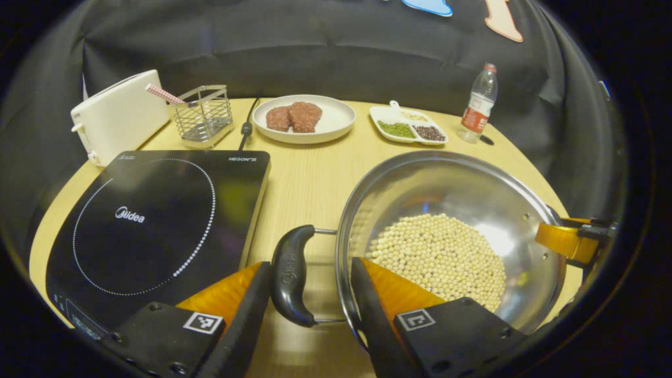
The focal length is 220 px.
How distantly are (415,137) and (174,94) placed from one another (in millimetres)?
721

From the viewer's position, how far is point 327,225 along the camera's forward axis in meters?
0.26

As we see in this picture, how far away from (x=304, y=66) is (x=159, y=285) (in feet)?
1.93

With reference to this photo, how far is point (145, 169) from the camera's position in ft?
0.66

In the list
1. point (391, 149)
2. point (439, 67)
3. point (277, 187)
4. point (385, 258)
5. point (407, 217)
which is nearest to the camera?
point (385, 258)

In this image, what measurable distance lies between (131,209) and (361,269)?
24.6 cm

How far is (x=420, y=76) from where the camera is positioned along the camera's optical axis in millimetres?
487

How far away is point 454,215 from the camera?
0.26 meters

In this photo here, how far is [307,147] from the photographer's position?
1.231ft

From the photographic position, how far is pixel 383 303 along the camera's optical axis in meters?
0.09

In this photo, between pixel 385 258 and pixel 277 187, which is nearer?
pixel 385 258

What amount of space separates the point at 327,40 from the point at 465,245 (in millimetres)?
571

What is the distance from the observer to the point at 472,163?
0.23 m

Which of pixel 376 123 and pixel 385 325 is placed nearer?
pixel 385 325

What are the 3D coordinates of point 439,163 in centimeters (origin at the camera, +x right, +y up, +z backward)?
(12.6, 3.2, -23.2)

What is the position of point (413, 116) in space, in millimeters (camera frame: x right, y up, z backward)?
(205, 203, -487)

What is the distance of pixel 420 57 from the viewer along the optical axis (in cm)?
44.3

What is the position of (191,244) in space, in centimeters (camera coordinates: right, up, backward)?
(-12.3, -5.8, -14.8)

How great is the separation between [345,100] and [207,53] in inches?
17.29

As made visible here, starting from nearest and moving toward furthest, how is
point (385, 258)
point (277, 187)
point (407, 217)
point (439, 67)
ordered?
point (385, 258) < point (407, 217) < point (277, 187) < point (439, 67)

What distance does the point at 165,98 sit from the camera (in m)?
0.25

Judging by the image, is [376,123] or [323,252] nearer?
[323,252]

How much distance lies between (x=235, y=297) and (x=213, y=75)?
0.64 metres
